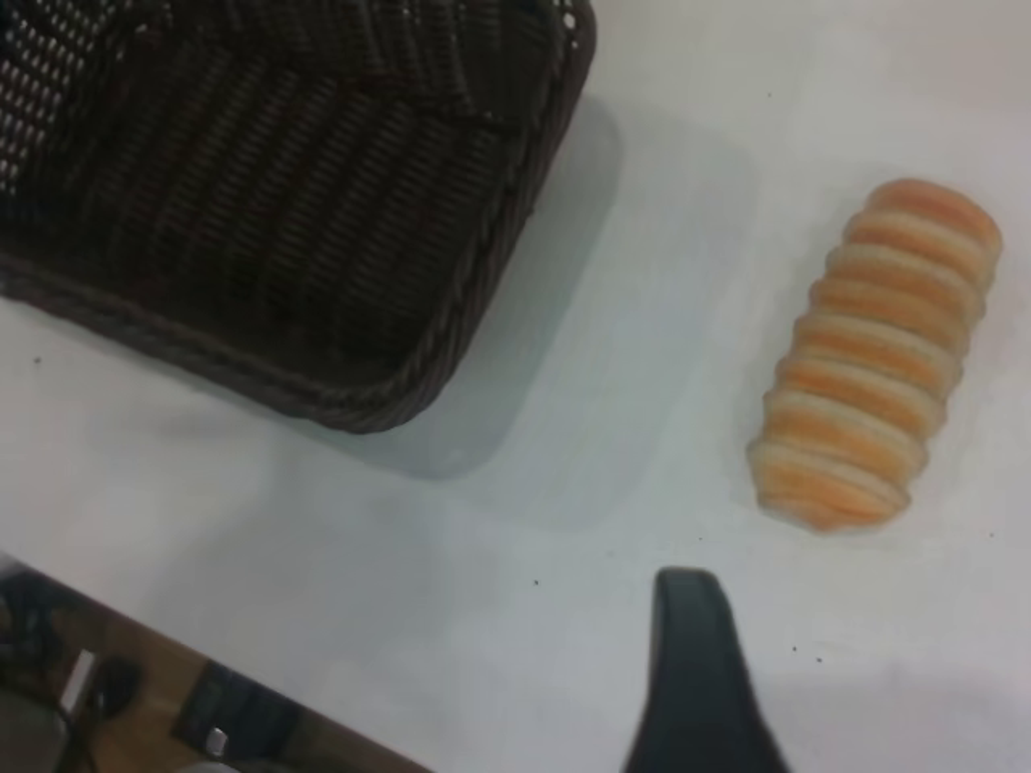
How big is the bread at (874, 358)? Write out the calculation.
Physical span ≈ 14.6 cm
Endpoints: (806, 522), (947, 188)
Span in the image = √((947 − 806)² + (522 − 188)²) = 363 px
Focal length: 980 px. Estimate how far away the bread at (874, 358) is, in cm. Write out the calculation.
Distance from the camera = focal length × physical span ÷ span in the image = 980 × 14.6 ÷ 363 = 39.4 cm
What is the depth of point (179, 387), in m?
0.481
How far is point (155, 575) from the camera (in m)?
0.454
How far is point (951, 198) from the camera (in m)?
0.394
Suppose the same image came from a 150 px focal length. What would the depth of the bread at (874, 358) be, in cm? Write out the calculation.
Distance from the camera = focal length × physical span ÷ span in the image = 150 × 14.6 ÷ 363 = 6.0 cm
